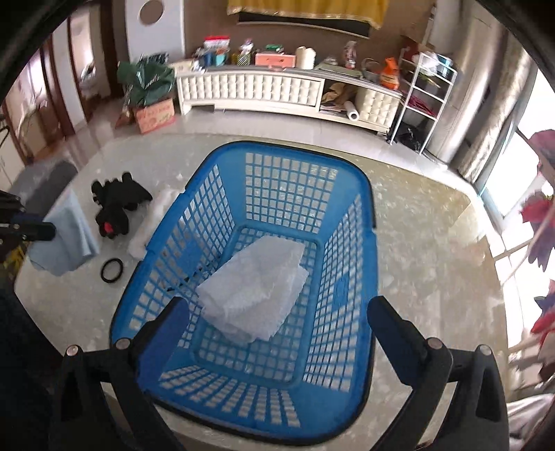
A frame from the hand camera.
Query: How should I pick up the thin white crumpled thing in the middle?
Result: pinch a raised fold gently
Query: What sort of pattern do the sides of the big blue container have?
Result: a grid of small holes
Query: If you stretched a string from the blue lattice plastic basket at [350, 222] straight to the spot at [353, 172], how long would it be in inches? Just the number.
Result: 2.2
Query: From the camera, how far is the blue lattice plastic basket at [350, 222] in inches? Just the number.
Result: 8.7
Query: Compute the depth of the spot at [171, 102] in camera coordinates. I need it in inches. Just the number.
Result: 48.5
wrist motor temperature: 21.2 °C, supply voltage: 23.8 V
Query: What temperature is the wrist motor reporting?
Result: 21.2 °C
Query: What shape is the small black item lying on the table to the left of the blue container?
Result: Ring
